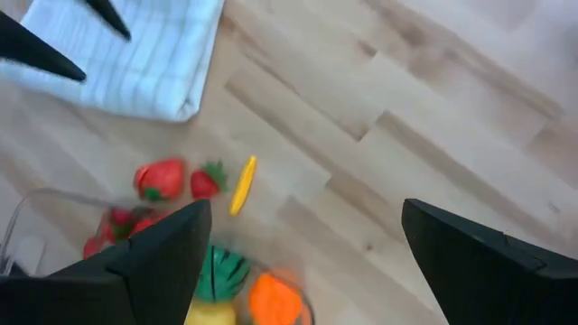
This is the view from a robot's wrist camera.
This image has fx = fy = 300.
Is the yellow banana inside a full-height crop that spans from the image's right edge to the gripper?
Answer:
no
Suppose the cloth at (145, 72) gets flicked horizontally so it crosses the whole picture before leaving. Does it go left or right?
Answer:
right
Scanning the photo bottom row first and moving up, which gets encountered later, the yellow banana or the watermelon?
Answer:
the yellow banana
